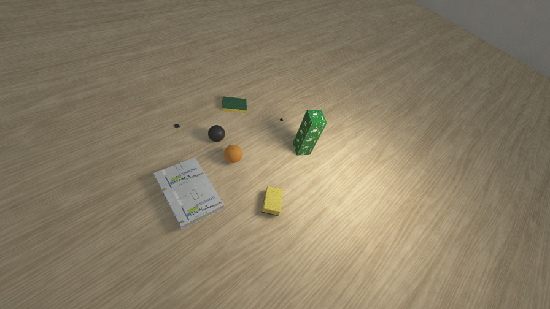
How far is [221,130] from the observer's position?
102.8cm

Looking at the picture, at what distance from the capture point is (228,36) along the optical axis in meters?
1.54

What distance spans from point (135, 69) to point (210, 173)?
65.8cm

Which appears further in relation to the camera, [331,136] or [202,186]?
[331,136]

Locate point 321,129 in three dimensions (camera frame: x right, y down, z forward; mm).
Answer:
(178, -94, 1000)

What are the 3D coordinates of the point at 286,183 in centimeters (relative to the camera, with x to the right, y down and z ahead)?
(4.6, 11.2, 101.7)

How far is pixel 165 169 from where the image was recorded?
0.91 meters

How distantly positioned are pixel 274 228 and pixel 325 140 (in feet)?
1.63

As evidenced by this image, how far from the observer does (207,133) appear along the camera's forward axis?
3.537ft

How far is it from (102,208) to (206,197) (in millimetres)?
314

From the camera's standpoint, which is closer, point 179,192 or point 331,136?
point 179,192

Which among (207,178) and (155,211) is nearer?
(155,211)

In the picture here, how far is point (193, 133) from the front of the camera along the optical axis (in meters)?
1.06

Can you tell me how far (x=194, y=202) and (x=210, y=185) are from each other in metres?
0.08

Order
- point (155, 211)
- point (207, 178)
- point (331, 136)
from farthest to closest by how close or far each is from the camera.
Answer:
point (331, 136) > point (207, 178) > point (155, 211)

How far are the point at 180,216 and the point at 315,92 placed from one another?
3.045 feet

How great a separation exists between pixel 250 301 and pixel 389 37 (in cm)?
205.0

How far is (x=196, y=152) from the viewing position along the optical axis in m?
1.01

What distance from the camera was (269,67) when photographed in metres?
1.44

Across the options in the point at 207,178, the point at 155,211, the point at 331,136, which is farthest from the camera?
the point at 331,136

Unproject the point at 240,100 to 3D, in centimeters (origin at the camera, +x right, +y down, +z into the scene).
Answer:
(-15.5, -24.8, 120.5)

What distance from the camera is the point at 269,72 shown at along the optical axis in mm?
1417

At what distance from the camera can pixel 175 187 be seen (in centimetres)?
87.8
